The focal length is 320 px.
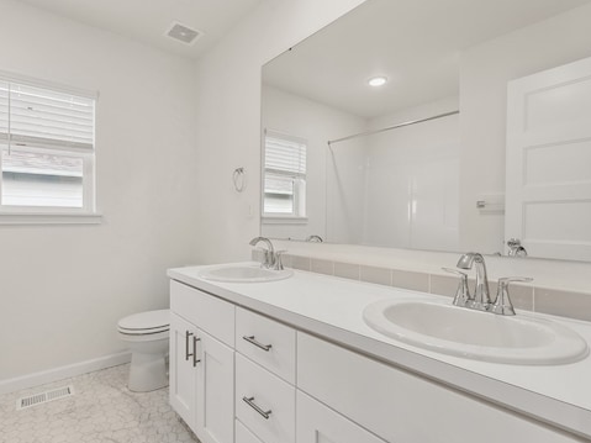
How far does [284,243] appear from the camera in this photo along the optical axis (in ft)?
6.32

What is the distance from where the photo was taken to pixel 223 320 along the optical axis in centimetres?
125

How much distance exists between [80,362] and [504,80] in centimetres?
283

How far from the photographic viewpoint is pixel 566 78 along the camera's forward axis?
0.99 metres

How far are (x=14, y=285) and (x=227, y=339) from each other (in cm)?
166

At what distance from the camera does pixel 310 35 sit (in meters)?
1.71

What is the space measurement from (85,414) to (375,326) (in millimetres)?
1831

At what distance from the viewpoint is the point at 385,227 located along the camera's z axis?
1430 millimetres

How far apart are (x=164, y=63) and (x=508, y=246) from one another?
8.66ft

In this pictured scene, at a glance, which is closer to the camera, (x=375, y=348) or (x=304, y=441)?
(x=375, y=348)

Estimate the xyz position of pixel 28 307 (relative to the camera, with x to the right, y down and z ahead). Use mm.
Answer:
(-1742, 564, 1939)

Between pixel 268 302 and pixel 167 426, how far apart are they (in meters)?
1.19

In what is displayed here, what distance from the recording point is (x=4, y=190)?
74.0 inches

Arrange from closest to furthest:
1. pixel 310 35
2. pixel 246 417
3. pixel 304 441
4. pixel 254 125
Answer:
pixel 304 441, pixel 246 417, pixel 310 35, pixel 254 125

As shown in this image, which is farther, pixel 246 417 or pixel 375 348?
pixel 246 417

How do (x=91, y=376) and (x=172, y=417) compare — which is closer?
(x=172, y=417)

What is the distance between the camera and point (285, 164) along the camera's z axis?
6.18 feet

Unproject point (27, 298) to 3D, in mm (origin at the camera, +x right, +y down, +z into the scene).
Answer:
(-1746, 498, 1934)

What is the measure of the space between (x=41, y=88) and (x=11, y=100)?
19cm

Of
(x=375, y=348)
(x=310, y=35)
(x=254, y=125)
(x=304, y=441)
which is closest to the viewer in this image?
(x=375, y=348)

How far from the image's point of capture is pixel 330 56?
1.64 metres

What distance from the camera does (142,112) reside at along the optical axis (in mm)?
2400

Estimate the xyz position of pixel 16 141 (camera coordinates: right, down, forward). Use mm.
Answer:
(-1784, -512, 1892)
